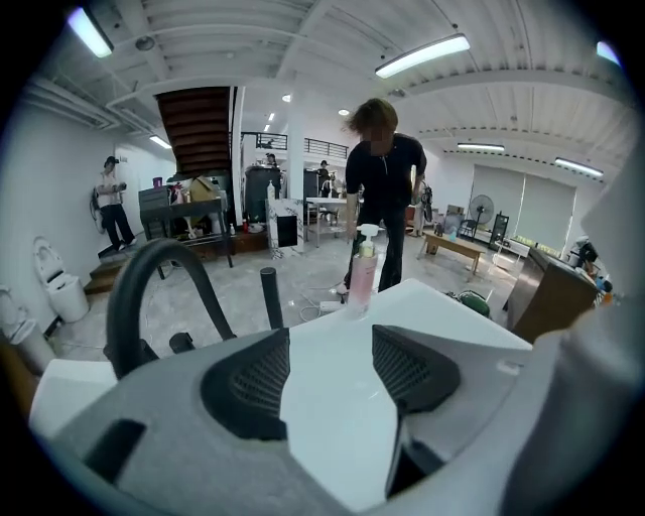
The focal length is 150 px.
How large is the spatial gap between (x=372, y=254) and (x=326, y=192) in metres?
2.846

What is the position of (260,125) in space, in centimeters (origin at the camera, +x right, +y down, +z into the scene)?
(-286.0, -564.6, 504.4)

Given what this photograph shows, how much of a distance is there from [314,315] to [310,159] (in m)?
7.847

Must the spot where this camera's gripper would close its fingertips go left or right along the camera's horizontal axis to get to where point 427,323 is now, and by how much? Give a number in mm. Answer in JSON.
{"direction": "right", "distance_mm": 293}

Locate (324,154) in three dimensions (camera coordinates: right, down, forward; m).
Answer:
(-0.154, -5.272, 7.027)

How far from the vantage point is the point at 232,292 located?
1330 millimetres

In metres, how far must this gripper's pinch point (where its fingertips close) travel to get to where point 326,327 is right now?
0.303

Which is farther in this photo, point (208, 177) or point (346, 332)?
point (208, 177)

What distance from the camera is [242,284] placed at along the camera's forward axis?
4.817 feet

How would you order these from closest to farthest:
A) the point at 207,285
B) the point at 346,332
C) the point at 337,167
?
the point at 207,285 < the point at 346,332 < the point at 337,167

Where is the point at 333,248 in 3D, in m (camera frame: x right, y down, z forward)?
(0.103, -0.133, 2.544)

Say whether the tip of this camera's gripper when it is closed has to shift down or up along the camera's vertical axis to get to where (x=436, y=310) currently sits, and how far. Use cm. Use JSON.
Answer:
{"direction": "down", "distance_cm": 12.8}

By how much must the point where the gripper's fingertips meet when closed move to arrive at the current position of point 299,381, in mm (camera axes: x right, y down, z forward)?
(-64, 207, 151)

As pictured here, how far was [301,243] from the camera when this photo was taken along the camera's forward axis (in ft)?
7.049

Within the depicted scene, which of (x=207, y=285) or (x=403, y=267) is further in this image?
(x=403, y=267)

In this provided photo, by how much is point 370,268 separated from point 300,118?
275.7 cm

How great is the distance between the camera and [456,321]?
1.218 feet

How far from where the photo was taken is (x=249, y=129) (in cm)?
520.2

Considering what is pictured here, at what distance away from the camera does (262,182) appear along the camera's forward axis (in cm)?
214.2

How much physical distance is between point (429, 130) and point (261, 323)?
205.10 inches

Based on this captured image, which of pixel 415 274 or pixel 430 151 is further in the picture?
pixel 430 151

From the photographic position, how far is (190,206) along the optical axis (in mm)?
1293

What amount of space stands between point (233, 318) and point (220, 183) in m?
2.637

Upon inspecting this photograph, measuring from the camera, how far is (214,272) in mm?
1611

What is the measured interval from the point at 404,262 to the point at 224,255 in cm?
275.7

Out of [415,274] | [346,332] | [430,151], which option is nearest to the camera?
[346,332]

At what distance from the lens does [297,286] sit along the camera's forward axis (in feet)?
4.985
